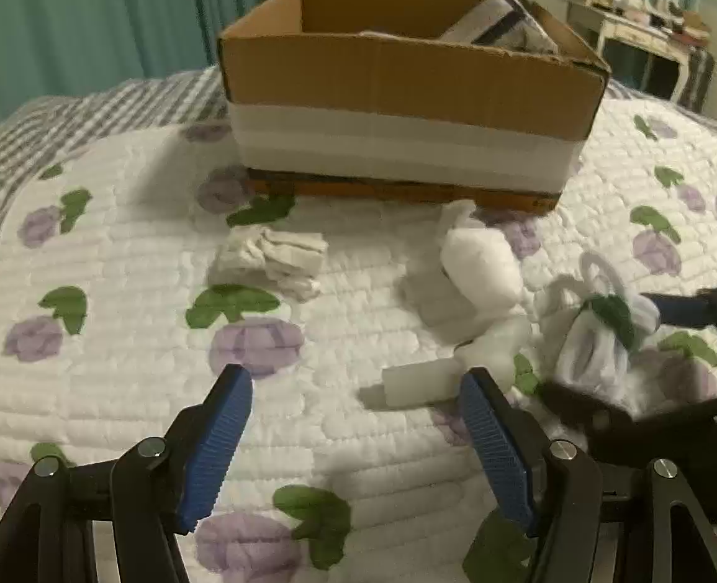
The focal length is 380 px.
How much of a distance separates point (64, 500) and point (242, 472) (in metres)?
0.102

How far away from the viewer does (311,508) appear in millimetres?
144

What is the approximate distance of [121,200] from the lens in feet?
0.764

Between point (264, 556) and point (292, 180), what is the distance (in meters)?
0.213

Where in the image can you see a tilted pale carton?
[504, 22]

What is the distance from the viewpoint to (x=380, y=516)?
0.473 feet

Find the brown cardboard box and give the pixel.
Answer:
(411,75)

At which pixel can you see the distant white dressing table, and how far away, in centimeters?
(634, 25), 120.7 centimeters

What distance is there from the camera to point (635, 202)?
239 millimetres

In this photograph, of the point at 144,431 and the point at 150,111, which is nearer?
the point at 144,431

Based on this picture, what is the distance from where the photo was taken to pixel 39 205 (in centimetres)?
22.5

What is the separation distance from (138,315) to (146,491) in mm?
155

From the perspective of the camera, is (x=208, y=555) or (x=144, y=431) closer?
(x=208, y=555)

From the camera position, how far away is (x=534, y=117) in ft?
0.576

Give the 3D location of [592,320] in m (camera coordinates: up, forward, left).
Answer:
(-0.016, 0.169, -0.119)

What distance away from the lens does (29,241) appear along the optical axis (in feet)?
0.680

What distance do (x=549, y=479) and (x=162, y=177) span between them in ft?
0.940

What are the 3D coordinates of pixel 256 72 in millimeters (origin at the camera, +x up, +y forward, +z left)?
(114, 171, 53)

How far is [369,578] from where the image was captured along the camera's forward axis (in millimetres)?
125
